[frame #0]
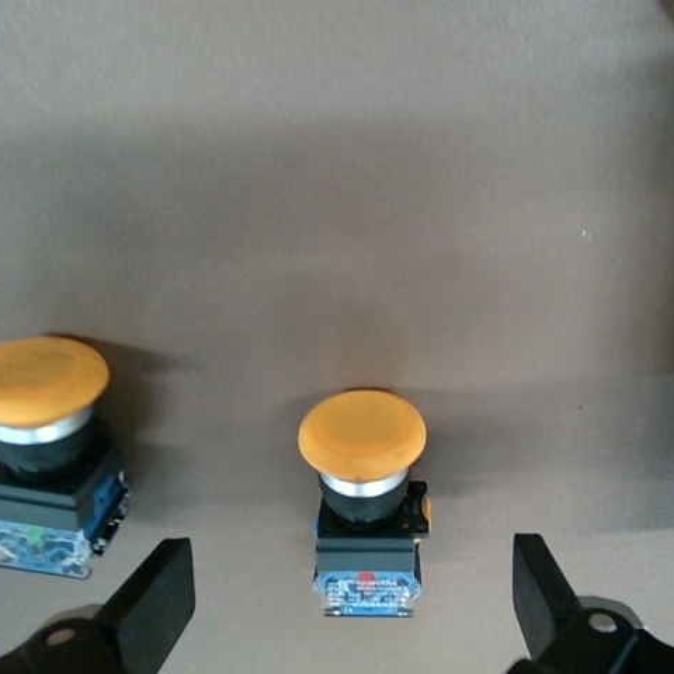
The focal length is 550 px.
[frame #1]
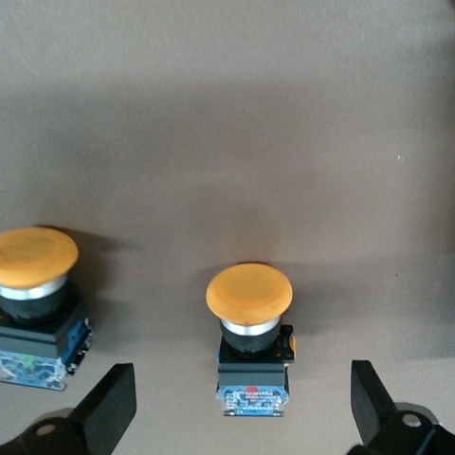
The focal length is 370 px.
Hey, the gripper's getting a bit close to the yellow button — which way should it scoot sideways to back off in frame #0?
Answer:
Right.
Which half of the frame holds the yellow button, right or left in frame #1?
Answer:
Left.
